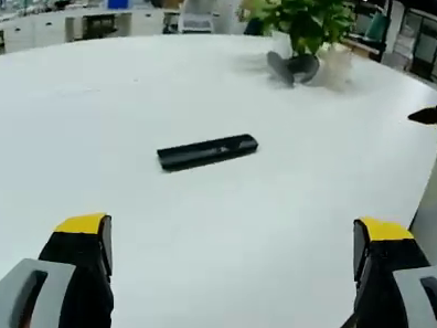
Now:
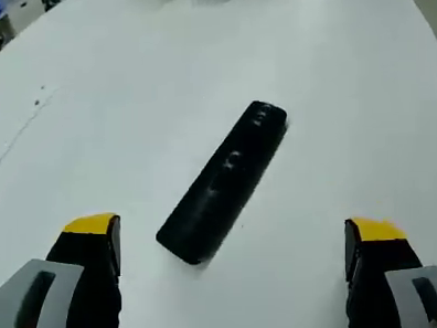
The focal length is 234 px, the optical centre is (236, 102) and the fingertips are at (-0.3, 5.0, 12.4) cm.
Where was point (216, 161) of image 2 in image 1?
[208, 144]
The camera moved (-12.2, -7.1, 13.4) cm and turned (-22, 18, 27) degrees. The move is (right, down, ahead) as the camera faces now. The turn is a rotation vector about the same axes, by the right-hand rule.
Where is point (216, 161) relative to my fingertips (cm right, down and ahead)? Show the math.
In image 1: (208, 144)
Lens distortion: small
With the camera's turn undone = (208, 144) rotated by (22, -18, -27) degrees = (133, 83)
Disparity in x = 133 - 216 = -83 px
Pixels from centre = 133 - 236 = -103 px
Depth = (focal length * move right - pixels from centre * move ahead) / disparity = (234 * (-12.2) - (-103) * 13.4) / (-83) = (-2854.8 - (-1380.2)) / (-83) = -1474.6 / (-83) = 17.8 cm
Right of the camera = (x - centre x) * depth / focal length = (216 - 236) * 17.8 / 234 = -1.5 cm
Down from the camera = (y - centre y) * depth / focal length = (161 - 102) * 17.8 / 234 = 4.5 cm
Offset = (right, down, depth) - fingertips = (-1.5, 4.5, 17.8) - (-0.3, 5.0, 12.4) = (-1.2, -0.5, 5.4) cm
Between the fingers? no
